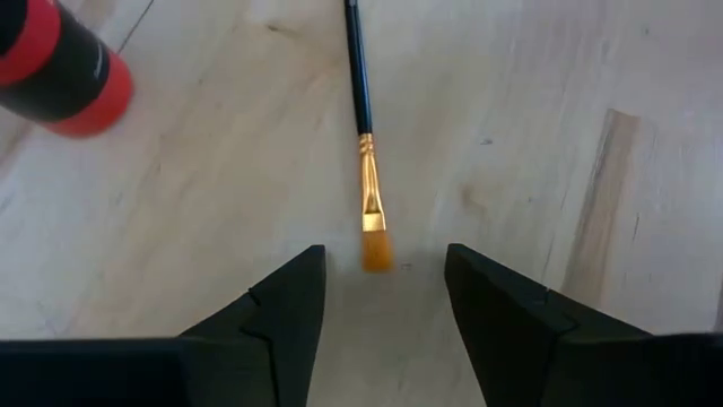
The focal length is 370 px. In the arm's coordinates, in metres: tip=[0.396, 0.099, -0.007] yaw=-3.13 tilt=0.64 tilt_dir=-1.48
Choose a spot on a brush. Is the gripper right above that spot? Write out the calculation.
Brush: pixel (377, 248)
Spot straight below the gripper: (395, 264)
Offset right in the image ≈ -0.006 m
Offset up in the image ≈ 0.005 m
Image right, in the arm's axes = (cos(yaw), sin(yaw)) = (cos(-3.13), sin(-3.13)) = (-1.000, -0.012)
Image up, in the arm's axes = (-sin(yaw), cos(yaw)) = (0.012, -1.000)
Move = offset right · image right + offset up · image up = -0.006 · (-1.000, -0.012) + 0.005 · (0.012, -1.000) = (0.006, -0.005) m
New position = tip + move = (0.396, 0.099) + (0.006, -0.005) = (0.402, 0.094) m
Length of the move = √(0.006² + (-0.005)²) = 0.008 m
Lined up (within 0.02 m)? 0.008 < 0.02, so yes
